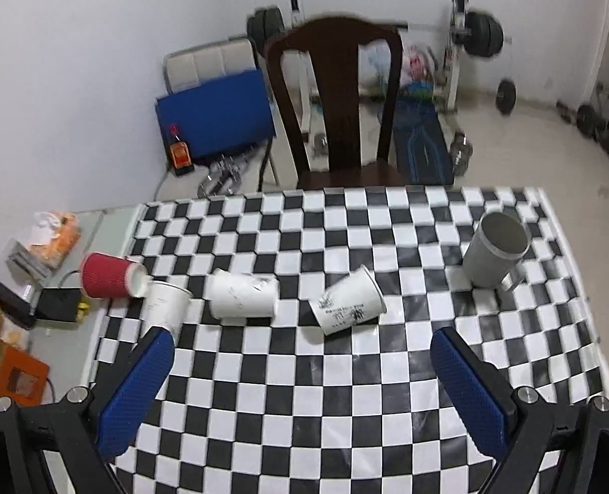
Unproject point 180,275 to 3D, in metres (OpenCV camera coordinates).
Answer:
(-0.215, 0.051, 0.512)

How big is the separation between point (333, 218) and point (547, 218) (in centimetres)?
43.9

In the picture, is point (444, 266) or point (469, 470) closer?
point (469, 470)

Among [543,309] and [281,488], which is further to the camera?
[543,309]

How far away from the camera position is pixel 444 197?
21.25 inches

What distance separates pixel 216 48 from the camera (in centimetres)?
99.9

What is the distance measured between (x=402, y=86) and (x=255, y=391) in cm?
181.7

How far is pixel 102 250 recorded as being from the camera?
575mm

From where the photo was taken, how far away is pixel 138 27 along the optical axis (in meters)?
0.80

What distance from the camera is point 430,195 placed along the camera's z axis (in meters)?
0.55

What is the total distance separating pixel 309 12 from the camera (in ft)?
5.23

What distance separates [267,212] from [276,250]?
0.09 m

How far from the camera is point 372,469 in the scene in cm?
31.1

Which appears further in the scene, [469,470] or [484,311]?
[484,311]

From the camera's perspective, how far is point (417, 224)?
51.4cm

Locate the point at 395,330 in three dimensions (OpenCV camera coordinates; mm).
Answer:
(128, 119, 416)

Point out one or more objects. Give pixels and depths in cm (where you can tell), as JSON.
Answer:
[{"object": "red ribbed paper cup", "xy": [110, 275], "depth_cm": 45.1}, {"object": "orange box", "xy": [16, 379]}, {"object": "dark wooden chair", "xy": [338, 97], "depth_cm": 89.1}, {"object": "grey metal mug", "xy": [494, 253], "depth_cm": 36.3}, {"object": "checkered table", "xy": [298, 400], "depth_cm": 37.8}, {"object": "blue mat", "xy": [214, 113], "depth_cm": 107.9}]

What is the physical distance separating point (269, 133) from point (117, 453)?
47.33 inches
